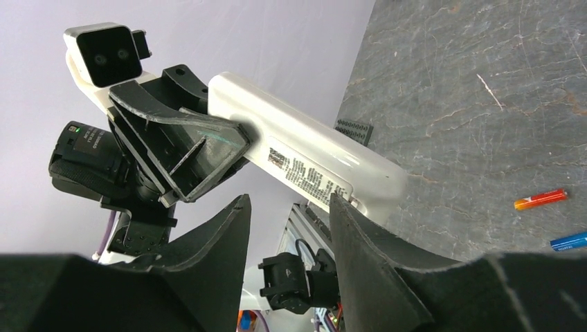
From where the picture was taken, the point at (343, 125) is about 66.4 centimeters away.
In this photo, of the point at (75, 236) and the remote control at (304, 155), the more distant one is the point at (75, 236).
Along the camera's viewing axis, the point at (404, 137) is 48.9 centimeters out.
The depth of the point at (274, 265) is 49.8 centimeters.
